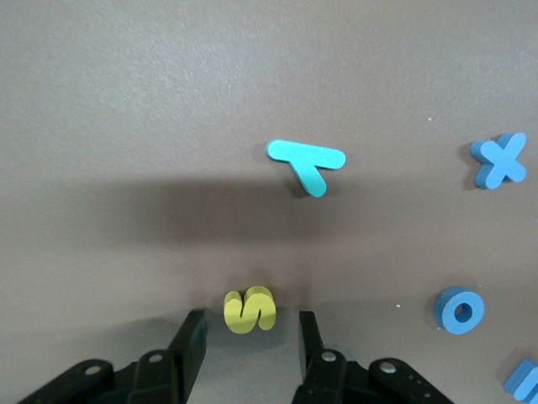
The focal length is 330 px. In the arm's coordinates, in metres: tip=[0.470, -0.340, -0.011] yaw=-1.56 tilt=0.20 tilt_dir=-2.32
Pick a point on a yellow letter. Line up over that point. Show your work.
Yellow letter: pixel (239, 317)
Spot straight below the gripper: (251, 329)
Offset right in the image ≈ -0.006 m
Offset up in the image ≈ 0.013 m
Image right, in the arm's axes = (cos(yaw), sin(yaw)) = (cos(-1.56), sin(-1.56)) = (0.011, -1.000)
Image up, in the arm's axes = (-sin(yaw), cos(yaw)) = (1.000, 0.011)
Move = offset right × image right + offset up × image up = -0.006 × (0.011, -1.000) + 0.013 × (1.000, 0.011) = (0.013, 0.006) m
Goal = tip + move = (0.470, -0.340) + (0.013, 0.006) = (0.483, -0.334) m
Length of the move = √(0.013² + 0.006²) = 0.014 m
Lined up already (within 0.02 m)? 0.014 < 0.02, so yes
